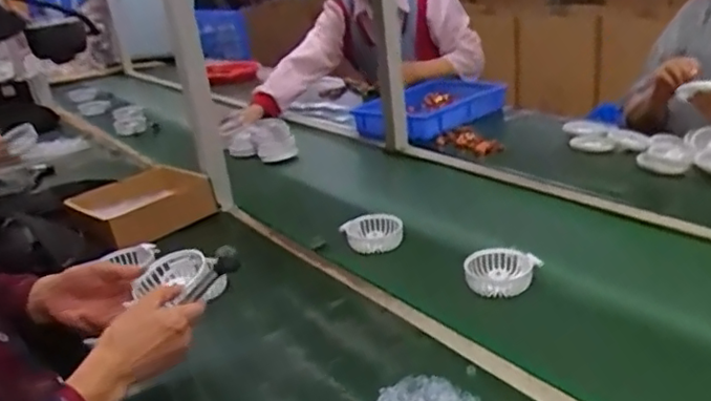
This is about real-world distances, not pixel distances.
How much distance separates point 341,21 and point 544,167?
787 mm

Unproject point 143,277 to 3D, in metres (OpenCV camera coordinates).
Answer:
(-0.252, 0.092, 0.754)

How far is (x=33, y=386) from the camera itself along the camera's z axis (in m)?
0.669

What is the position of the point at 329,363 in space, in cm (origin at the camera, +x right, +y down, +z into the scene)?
(-3.0, 19.1, 73.1)

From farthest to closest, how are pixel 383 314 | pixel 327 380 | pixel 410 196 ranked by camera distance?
pixel 410 196 > pixel 383 314 > pixel 327 380

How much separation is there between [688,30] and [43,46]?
1289 millimetres

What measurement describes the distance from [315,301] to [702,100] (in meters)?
0.835

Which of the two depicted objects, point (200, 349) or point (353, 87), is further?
point (353, 87)

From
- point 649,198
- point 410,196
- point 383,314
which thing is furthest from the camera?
point 410,196

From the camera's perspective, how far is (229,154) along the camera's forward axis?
153.8 centimetres

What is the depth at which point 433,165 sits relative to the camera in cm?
133.9

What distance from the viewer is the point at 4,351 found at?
67.5cm

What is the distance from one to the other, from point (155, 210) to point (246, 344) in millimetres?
409

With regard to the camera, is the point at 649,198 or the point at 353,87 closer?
the point at 649,198

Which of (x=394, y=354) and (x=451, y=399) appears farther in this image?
(x=394, y=354)

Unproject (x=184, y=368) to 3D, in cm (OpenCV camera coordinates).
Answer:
(-21.2, 20.8, 77.6)

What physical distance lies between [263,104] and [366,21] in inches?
14.30

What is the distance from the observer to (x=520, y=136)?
1.429 m

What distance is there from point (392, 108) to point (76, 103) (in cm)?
166.3

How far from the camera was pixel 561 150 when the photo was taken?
1313mm

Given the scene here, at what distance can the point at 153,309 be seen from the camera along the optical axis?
2.154ft

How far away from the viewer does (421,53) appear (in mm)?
1831

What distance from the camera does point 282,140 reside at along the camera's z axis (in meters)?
1.429
